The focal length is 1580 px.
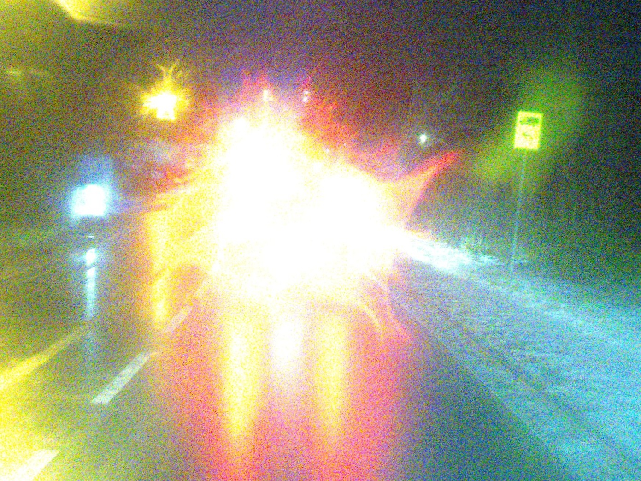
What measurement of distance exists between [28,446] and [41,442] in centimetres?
43

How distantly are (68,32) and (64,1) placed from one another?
11154mm

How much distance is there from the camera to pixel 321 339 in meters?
22.6

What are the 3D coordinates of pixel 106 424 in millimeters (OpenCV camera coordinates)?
(-1450, 1240, 10720)

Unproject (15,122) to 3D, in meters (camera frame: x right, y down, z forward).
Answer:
(-8.82, -3.38, 45.72)

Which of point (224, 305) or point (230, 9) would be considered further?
point (230, 9)

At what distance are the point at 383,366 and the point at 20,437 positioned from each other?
522 centimetres

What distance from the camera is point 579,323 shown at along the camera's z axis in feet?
60.7

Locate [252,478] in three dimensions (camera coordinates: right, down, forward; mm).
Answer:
(-375, 1308, 8776)

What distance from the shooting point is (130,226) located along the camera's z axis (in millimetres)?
58901

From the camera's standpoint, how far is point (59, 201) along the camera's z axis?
58.5 meters

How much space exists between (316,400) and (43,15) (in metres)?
24.4

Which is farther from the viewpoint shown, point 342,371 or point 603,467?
point 342,371

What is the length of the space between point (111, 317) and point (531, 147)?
113 ft

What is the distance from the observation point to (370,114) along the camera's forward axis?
2339 inches

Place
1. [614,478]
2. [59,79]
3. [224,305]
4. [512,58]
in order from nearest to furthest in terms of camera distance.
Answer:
[614,478]
[224,305]
[512,58]
[59,79]

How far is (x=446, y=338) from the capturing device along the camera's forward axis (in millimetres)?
17911

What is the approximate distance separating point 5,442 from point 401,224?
49.8 meters

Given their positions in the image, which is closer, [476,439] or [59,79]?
[476,439]

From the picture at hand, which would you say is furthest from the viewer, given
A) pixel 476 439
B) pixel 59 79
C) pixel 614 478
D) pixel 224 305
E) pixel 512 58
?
pixel 59 79

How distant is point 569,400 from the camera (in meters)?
11.8

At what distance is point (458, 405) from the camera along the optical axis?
11.8 metres

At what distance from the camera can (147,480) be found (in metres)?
8.60
